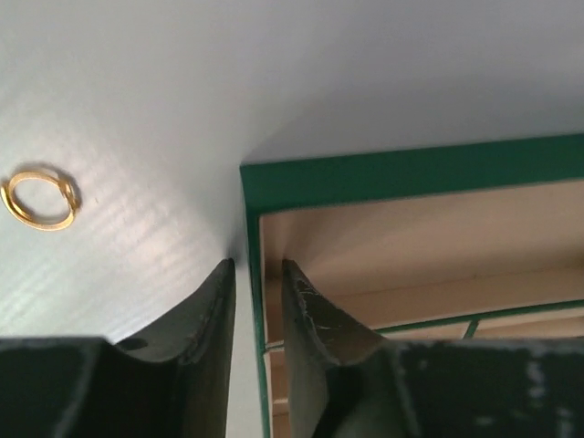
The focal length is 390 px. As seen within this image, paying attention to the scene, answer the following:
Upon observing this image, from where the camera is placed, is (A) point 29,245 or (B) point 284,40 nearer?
(B) point 284,40

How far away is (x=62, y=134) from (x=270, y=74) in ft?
0.21

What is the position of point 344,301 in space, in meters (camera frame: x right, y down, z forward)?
(0.022, 0.035, 0.166)

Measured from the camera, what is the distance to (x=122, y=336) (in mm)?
168

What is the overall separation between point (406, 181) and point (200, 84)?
2.71 inches

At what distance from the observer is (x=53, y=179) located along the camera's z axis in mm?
117

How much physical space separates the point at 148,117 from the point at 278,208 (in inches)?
1.85

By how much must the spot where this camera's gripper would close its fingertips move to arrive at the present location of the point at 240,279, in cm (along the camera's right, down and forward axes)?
(-0.8, 0.6, 0.9)

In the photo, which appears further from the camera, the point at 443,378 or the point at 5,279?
the point at 5,279

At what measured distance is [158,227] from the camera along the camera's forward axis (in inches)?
5.35

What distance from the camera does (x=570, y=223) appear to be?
0.529ft

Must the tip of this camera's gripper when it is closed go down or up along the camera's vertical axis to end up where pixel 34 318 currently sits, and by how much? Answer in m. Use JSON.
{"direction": "down", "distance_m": 0.022}

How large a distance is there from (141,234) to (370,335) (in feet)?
0.30

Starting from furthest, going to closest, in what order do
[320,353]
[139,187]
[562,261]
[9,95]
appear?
[562,261] → [139,187] → [9,95] → [320,353]

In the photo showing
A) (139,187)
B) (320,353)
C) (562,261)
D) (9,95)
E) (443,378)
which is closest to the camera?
(443,378)

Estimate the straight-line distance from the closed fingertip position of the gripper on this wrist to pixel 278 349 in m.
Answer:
0.04

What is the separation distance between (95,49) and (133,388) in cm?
9.0

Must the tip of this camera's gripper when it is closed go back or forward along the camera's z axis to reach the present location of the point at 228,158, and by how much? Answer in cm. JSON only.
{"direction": "back", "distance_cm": 2.4}

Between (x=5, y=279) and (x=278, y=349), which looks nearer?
(x=5, y=279)

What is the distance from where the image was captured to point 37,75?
9.9 cm

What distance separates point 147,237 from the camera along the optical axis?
13.8cm

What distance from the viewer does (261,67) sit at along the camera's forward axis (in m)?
0.11

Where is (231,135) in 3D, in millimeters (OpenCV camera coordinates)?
(-19, -26, 120)

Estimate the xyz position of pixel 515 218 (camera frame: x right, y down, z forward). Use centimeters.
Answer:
(8.4, 0.0, 15.4)

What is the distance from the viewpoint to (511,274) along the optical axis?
0.18 m

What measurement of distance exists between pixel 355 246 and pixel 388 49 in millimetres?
69

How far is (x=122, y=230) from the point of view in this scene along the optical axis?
0.13 metres
